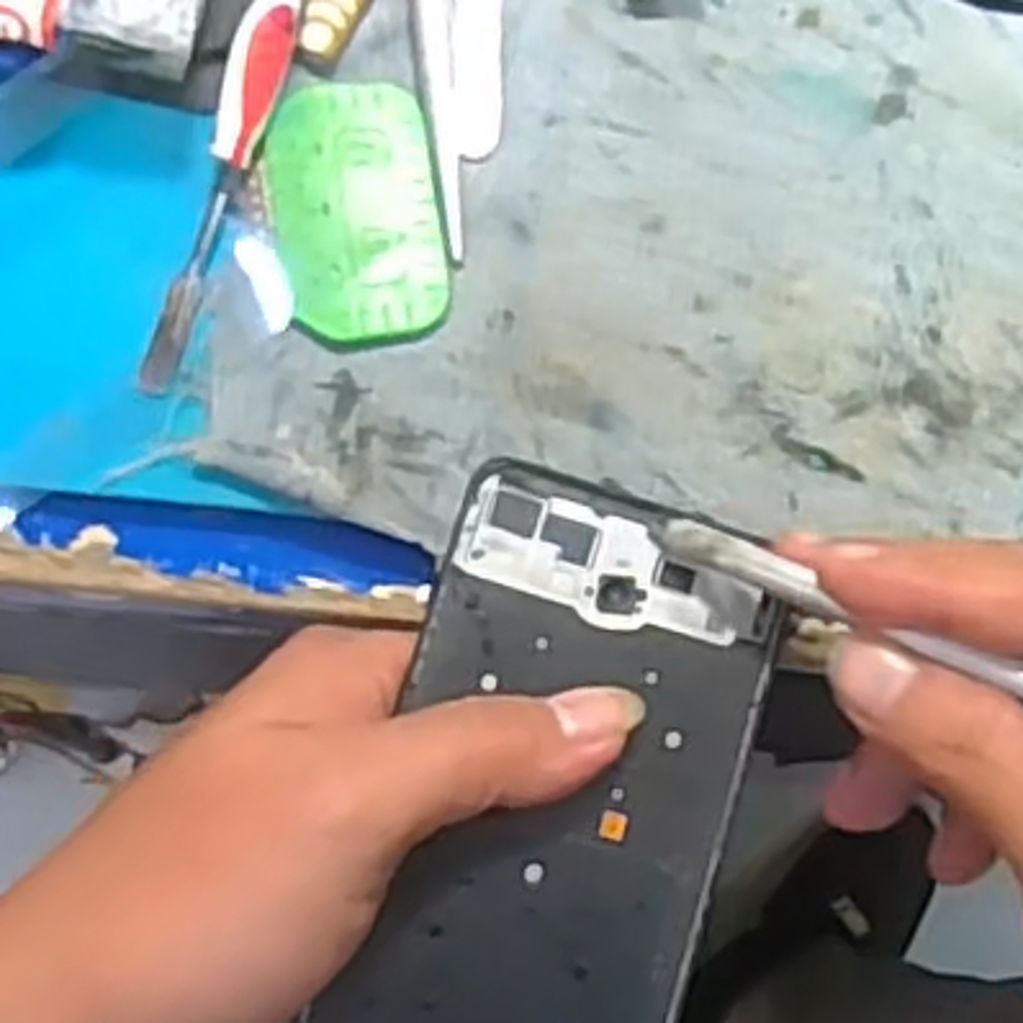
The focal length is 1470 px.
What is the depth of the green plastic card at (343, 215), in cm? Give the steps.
Opposite edges: (320, 81), (377, 348)
Actual size ≈ 5.9 cm
Size in the image = √((377 − 320)² + (348 − 81)²) = 273 px
Depth = focal length × actual size ÷ size in the image = 1470 × 5.9 ÷ 273 = 31.8 cm
